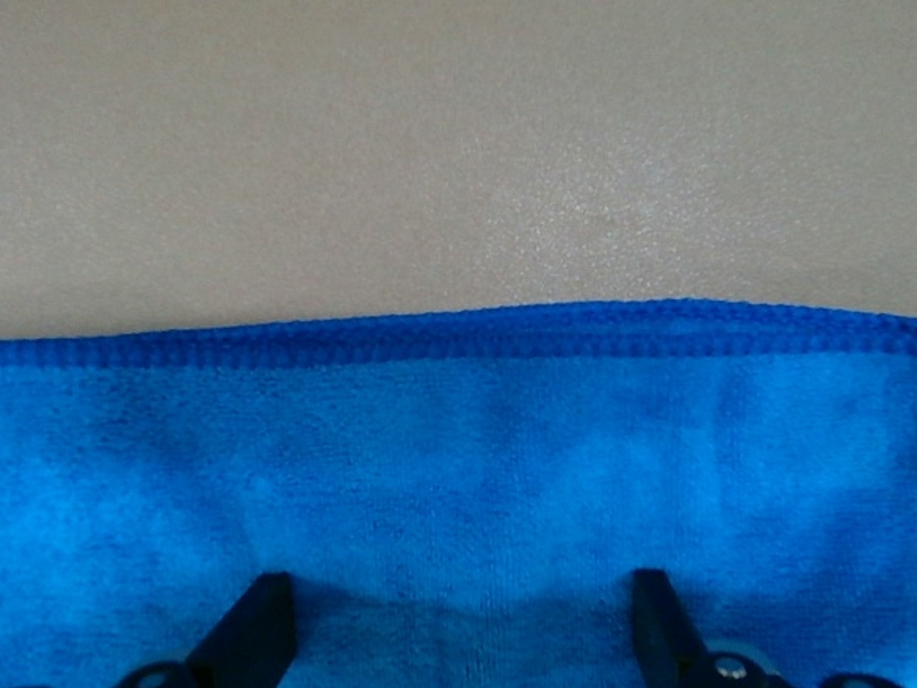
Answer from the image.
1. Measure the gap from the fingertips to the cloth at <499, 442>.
2.0in, roughly.
